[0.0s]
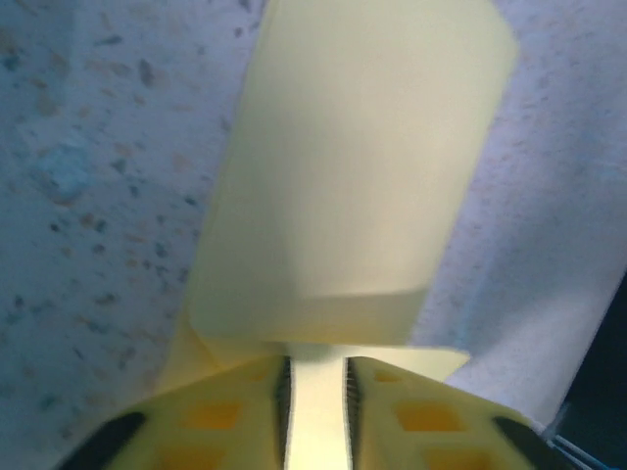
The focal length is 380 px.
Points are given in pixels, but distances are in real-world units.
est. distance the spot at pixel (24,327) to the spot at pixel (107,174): 2.8 cm
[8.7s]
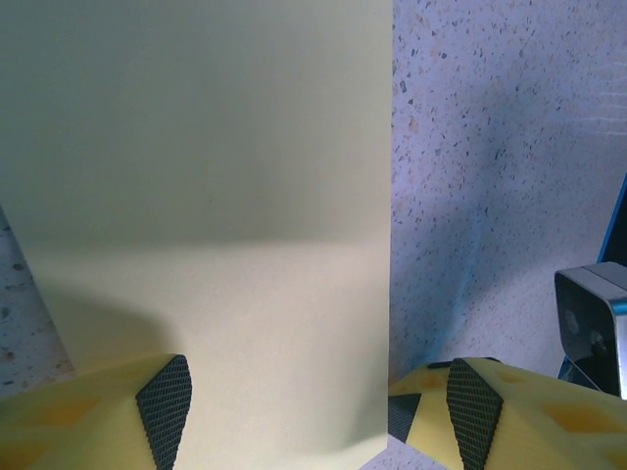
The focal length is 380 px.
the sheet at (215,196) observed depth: 10.1 cm
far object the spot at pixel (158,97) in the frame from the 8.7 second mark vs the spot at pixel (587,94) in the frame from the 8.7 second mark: The spot at pixel (587,94) in the frame from the 8.7 second mark
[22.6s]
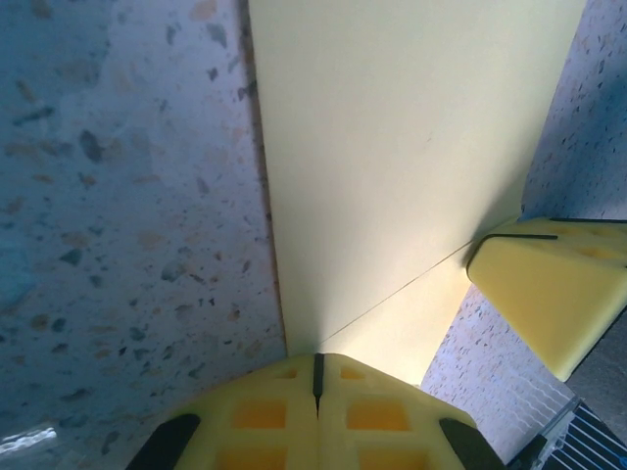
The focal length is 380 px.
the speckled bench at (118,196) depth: 5.0 cm
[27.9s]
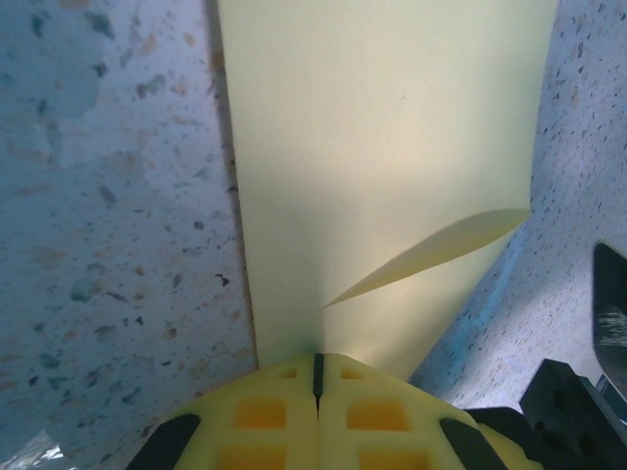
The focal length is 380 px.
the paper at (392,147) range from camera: 8.2 cm
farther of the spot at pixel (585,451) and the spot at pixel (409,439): The spot at pixel (585,451)
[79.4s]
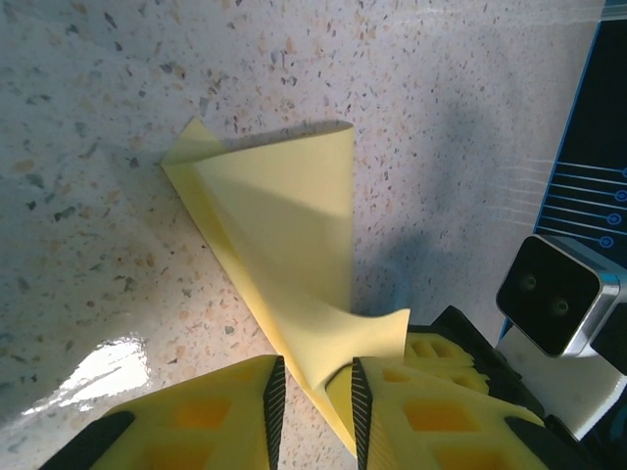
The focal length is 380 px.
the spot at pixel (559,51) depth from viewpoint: 39.1 cm
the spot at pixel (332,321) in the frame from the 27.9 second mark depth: 9.2 cm
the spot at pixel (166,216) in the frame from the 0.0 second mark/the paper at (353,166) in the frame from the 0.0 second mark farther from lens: The paper at (353,166) in the frame from the 0.0 second mark
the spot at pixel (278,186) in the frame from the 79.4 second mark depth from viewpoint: 11.8 cm
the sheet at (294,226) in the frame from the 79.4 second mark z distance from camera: 12.8 cm
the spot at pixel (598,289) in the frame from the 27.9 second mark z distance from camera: 10.0 cm
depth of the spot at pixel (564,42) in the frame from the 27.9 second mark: 11.0 cm
